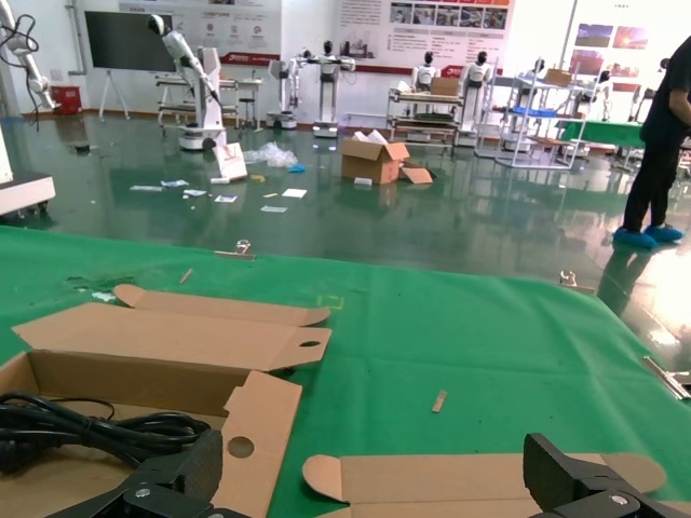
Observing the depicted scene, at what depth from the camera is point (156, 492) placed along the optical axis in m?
0.11

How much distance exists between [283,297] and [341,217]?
2.65 meters

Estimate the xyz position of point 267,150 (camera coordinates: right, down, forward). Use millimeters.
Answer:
(-880, -1216, 4620)

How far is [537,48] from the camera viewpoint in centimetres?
513.7

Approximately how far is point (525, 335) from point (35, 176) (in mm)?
3141

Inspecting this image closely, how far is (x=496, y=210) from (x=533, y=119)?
2.15 meters

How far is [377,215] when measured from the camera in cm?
332.8

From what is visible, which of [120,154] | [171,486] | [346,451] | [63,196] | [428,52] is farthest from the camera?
[428,52]

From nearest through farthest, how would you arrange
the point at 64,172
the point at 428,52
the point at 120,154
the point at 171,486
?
the point at 171,486, the point at 64,172, the point at 120,154, the point at 428,52

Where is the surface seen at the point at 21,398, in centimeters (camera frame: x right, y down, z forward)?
(-26.9, 11.3, 34.4)

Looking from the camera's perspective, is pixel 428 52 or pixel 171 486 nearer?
pixel 171 486

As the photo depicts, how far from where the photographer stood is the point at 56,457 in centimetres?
35.1

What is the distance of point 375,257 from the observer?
265.1 centimetres

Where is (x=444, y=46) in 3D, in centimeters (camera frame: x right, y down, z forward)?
(123.3, -274.7, 536.8)

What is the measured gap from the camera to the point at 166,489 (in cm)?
11.1

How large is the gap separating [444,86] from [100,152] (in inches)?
157.38

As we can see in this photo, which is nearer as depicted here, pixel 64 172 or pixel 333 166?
pixel 64 172

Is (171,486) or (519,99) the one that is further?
(519,99)

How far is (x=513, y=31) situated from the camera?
5.11 meters

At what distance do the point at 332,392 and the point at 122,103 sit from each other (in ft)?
21.75

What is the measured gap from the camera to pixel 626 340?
1.885ft

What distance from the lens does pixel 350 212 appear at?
3.37m

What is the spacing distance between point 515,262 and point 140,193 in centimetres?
288.3
